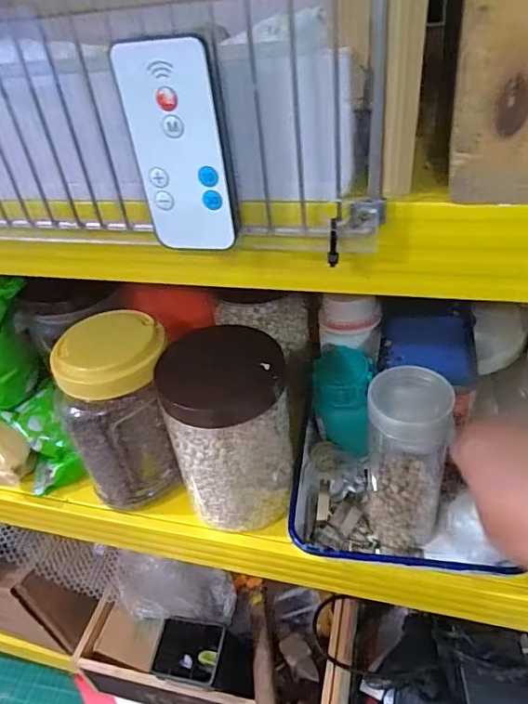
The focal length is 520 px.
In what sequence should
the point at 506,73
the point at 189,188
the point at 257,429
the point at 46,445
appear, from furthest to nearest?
the point at 46,445
the point at 257,429
the point at 189,188
the point at 506,73

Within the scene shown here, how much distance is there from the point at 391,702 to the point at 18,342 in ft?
1.893

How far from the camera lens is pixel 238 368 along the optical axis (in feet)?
1.247

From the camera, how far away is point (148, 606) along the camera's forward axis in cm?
68.2

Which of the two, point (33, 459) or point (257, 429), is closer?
point (257, 429)

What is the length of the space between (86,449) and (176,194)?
0.271 metres

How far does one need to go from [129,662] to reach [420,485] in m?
0.517

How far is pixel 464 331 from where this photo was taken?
468 millimetres

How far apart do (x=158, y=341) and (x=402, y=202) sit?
243 mm

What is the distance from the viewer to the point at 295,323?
51.7 cm

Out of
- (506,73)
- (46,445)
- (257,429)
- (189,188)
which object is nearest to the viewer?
(506,73)

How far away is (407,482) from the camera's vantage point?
1.321 feet

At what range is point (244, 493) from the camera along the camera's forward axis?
413 mm

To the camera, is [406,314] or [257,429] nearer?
[257,429]

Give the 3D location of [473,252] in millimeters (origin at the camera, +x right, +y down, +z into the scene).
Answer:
(91, -44, 228)

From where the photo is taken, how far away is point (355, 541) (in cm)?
42.3

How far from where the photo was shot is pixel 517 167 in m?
0.198

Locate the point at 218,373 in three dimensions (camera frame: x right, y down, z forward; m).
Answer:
(-0.033, 0.016, 0.382)

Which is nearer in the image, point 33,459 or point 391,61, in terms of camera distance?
point 391,61

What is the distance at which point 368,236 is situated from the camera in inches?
8.79

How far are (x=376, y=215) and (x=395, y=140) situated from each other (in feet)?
0.101

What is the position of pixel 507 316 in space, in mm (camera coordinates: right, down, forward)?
(230, -34, 494)

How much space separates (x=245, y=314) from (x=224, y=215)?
0.988 feet
